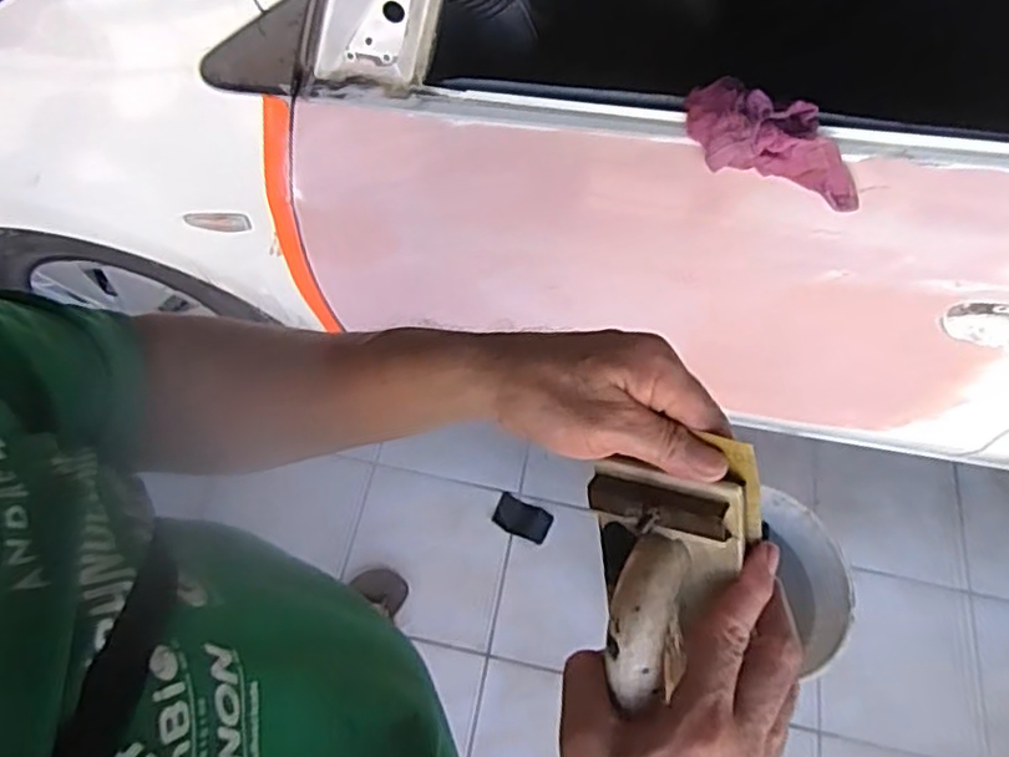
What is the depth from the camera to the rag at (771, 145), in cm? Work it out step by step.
Opposite edges: (685, 123), (855, 179)
Actual span across the view ~ 18.5 cm
Span in pixels = sqrt((855 - 685)**2 + (179 - 123)**2) = 179 px
Focal length ~ 760 px
Distance = focal length * actual span / span in pixels = 760 * 18.5 / 179 = 78.5 cm
